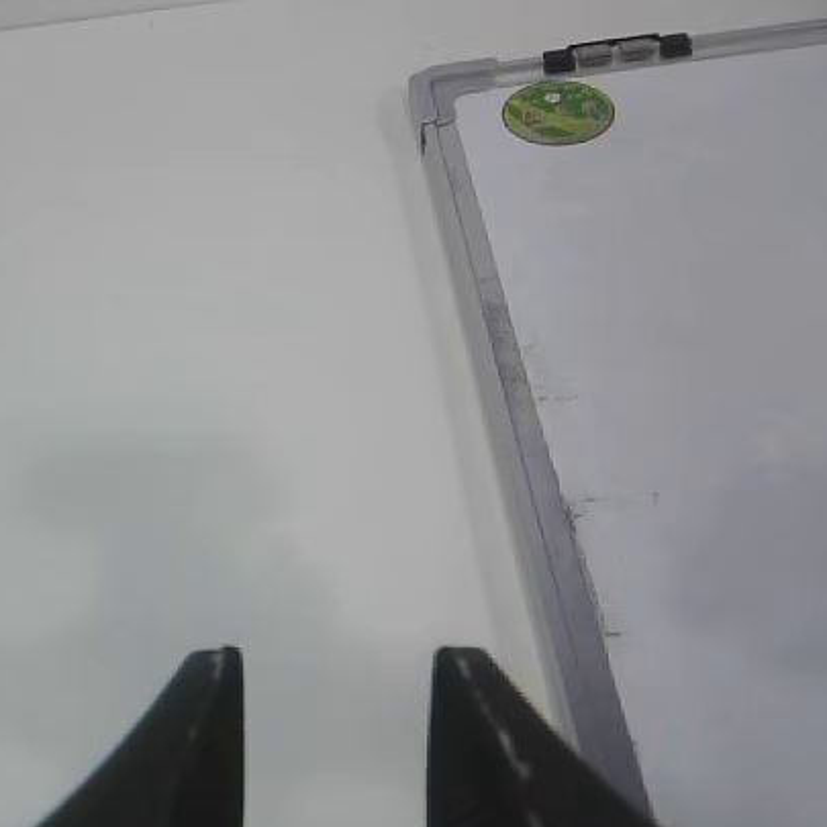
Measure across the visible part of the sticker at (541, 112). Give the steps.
Actual size: about 5.8 cm
Edge pixels: (503, 112), (613, 112)
Size in the image = 613 - 503 = 110 px
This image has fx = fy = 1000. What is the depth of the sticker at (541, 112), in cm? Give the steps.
Depth = focal length * actual size / size in the image = 1000 * 5.8 / 110 = 52.7 cm
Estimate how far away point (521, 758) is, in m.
0.09
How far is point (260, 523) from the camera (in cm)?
39.1
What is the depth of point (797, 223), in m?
0.47
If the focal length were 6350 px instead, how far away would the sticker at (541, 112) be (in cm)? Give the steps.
Depth = focal length * actual size / size in the image = 6350 * 5.8 / 110 = 334.8 cm
